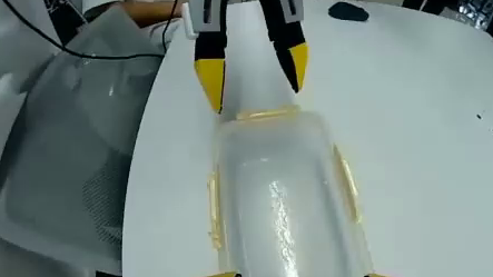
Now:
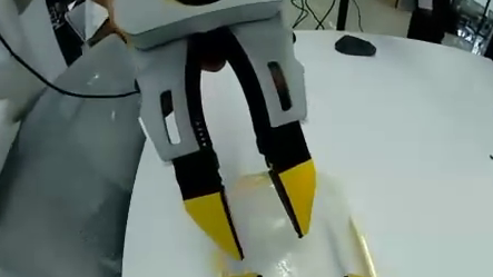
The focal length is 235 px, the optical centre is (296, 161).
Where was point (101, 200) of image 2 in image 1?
[104, 163]
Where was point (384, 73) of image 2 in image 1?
[380, 39]
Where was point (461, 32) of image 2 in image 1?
[462, 9]
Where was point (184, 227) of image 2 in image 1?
[183, 180]
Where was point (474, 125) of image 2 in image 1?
[469, 90]
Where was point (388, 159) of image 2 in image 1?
[381, 115]
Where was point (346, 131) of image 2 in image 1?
[340, 89]
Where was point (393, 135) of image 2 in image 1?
[386, 94]
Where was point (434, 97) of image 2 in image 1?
[429, 62]
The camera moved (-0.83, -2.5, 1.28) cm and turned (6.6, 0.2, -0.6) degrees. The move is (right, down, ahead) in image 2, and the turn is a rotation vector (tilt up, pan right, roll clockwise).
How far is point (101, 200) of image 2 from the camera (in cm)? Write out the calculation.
Match in image 1: (104, 163)
Lens distortion: too large to triangulate
Depth by eye ≈ 23.6 cm
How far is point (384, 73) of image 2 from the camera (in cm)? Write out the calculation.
Match in image 1: (380, 39)
Lens distortion: too large to triangulate
Depth by eye ≈ 46.1 cm
